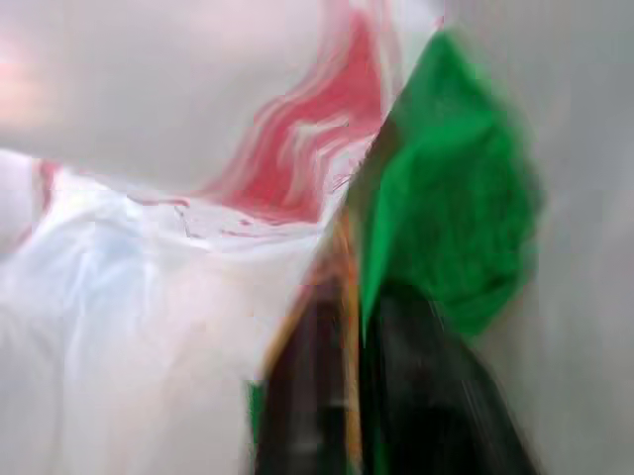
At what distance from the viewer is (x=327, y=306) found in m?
0.07

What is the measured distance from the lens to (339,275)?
7.6 centimetres

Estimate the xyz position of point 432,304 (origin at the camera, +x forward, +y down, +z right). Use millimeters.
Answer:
(70, 12, 22)

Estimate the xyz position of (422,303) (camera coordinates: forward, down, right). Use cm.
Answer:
(7.0, 1.2, 2.0)

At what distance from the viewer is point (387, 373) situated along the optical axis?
0.06 m

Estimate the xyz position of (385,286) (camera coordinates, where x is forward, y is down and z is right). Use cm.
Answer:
(7.2, 0.9, 1.4)

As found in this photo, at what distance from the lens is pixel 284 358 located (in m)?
0.06

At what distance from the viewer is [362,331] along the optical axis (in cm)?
6.9

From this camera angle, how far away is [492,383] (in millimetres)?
64

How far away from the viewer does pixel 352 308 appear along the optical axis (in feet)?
0.23

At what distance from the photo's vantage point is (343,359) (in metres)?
0.06

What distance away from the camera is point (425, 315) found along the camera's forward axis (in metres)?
0.07
